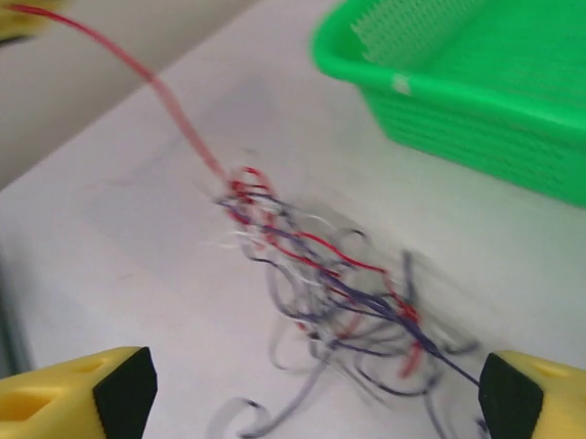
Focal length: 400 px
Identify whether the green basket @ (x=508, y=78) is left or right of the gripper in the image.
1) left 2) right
2) right
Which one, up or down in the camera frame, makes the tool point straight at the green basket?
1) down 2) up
2) up
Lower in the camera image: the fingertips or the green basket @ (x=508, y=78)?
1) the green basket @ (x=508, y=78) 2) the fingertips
2) the fingertips
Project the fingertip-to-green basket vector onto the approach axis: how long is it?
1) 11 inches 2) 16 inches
1) 11 inches
